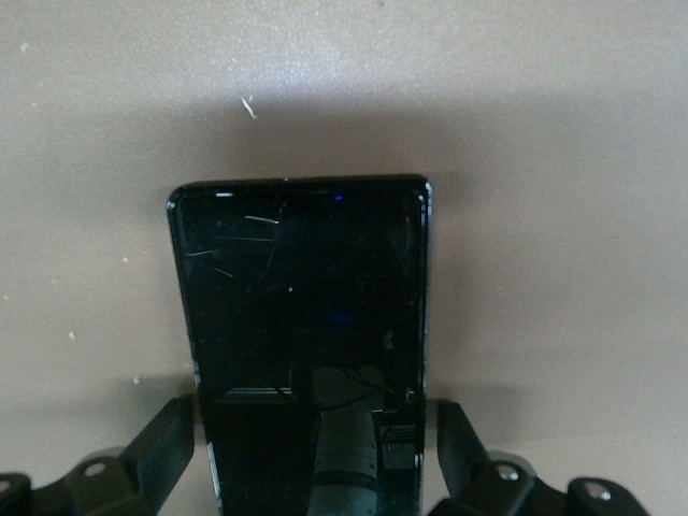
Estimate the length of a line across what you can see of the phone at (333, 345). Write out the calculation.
True size ≈ 6.8 cm
Edge pixels: (190, 345), (425, 345)
Size in pixels = 425 - 190 = 235 px
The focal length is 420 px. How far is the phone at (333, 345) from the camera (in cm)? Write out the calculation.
Depth = focal length · true size / size in pixels = 420 · 6.8 / 235 = 12.2 cm
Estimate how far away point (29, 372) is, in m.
0.136
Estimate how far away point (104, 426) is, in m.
0.143
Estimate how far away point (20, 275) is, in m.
0.124
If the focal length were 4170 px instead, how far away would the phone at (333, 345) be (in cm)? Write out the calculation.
Depth = focal length · true size / size in pixels = 4170 · 6.8 / 235 = 120.7 cm
